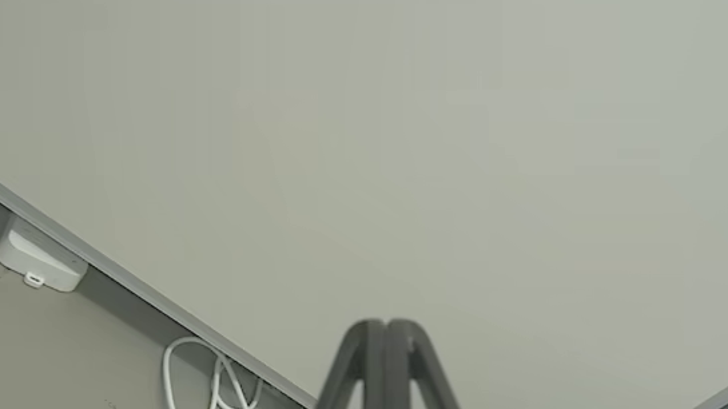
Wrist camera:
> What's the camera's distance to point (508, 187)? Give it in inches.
Approximately 26.8in.
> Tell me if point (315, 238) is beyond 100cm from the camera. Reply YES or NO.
NO
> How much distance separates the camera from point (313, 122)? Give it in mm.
I'd say 670mm.
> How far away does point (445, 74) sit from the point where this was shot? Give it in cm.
Its depth is about 64.1cm.
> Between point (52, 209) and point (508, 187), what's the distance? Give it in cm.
The distance is about 49.0cm.
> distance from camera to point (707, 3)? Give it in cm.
Close to 59.6cm.
